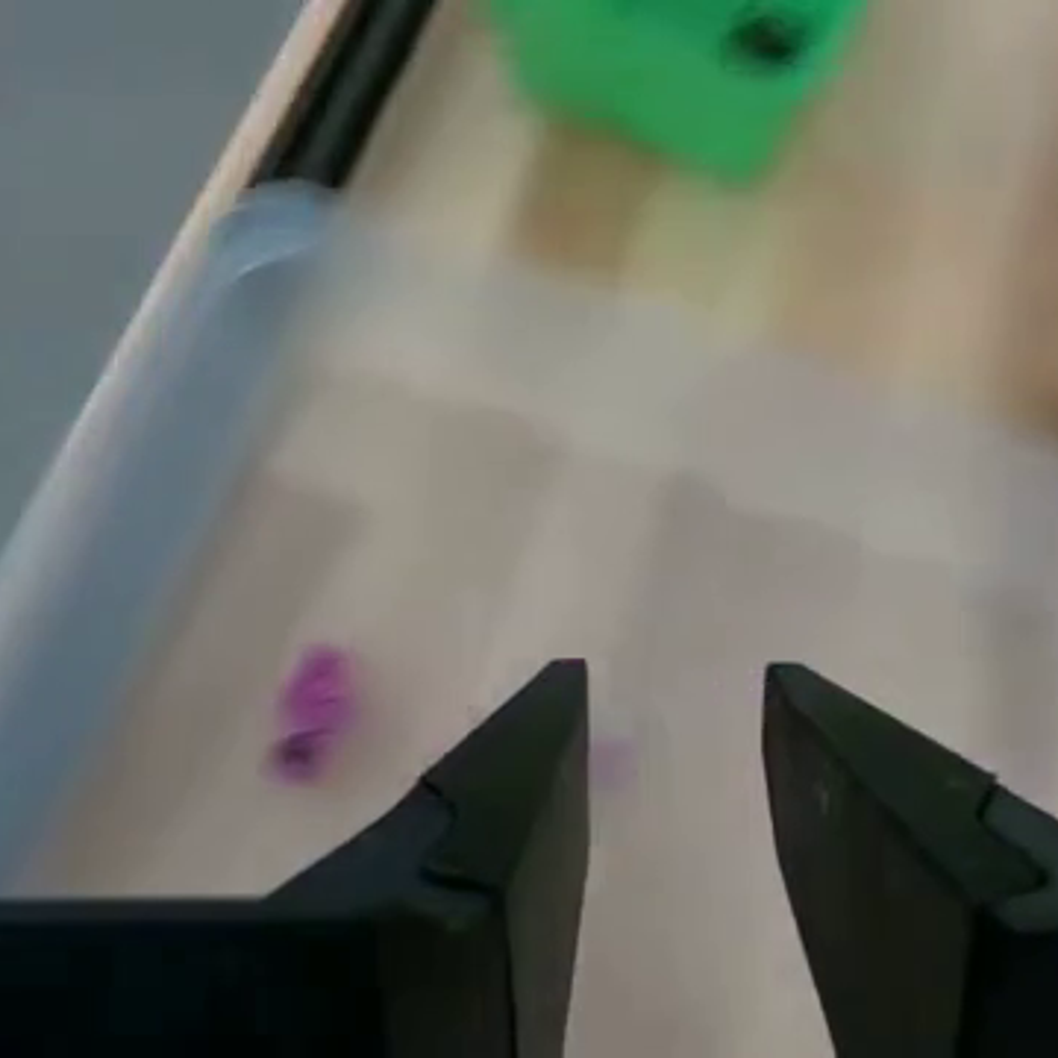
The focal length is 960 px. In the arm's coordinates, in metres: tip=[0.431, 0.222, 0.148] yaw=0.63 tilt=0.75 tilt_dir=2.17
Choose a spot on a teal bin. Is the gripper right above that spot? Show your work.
Teal bin: pixel (692, 74)
Spot straight below the gripper: (623, 834)
Gap right in the image ≈ 0.020 m
Gap up in the image ≈ 0.196 m
Image right, in the arm's axes = (cos(yaw), sin(yaw)) = (cos(0.63), sin(0.63)) = (0.808, 0.589)
Image up, in the arm's axes = (-sin(yaw), cos(yaw)) = (-0.589, 0.808)
Move = gap right × image right + gap up × image up = 0.020 × (0.808, 0.589) + 0.196 × (-0.589, 0.808) = (-0.099, 0.170) m
New position = tip + move = (0.431, 0.222) + (-0.099, 0.170) = (0.332, 0.392) m
Length of the move = √((-0.099)² + 0.170²) = 0.197 m
Lined up (within 0.02 m)? 0.197 ≥ 0.02, so no
